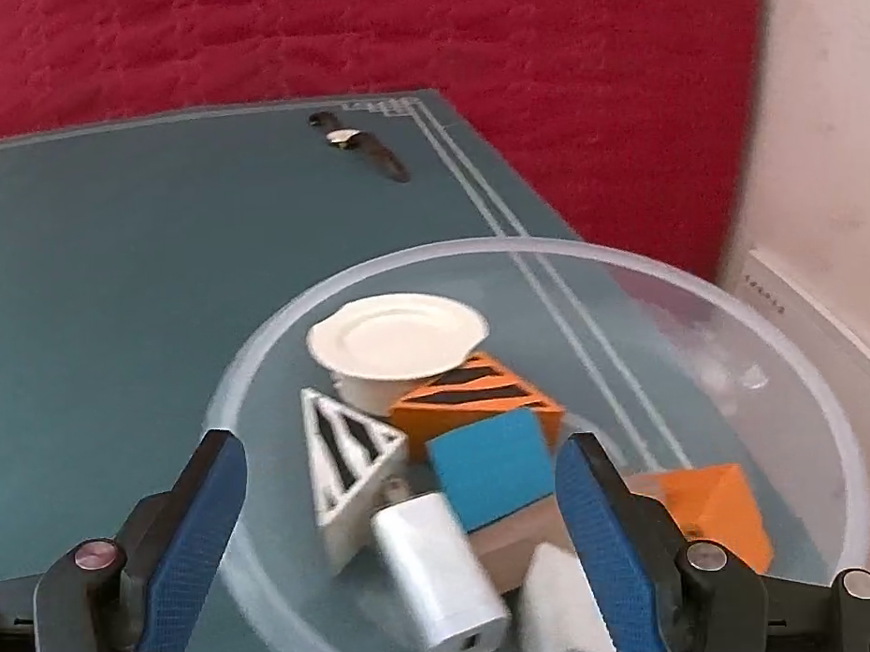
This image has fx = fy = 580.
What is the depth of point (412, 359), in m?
0.20
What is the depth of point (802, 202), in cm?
68.0
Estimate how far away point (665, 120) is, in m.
0.73
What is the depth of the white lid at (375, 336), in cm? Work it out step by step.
Actual size ≈ 6.8 cm
Endpoints: (307, 336), (485, 336)
Apparent size = 485 - 307 = 178 px
Depth = focal length · actual size / apparent size = 580 · 6.8 / 178 = 22.2 cm
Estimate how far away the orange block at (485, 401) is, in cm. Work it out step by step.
Actual size ≈ 5.3 cm
Endpoints: (390, 411), (547, 396)
Apparent size = √((547 - 390)² + (411 - 396)²) = 158 px
Depth = focal length · actual size / apparent size = 580 · 5.3 / 158 = 19.5 cm
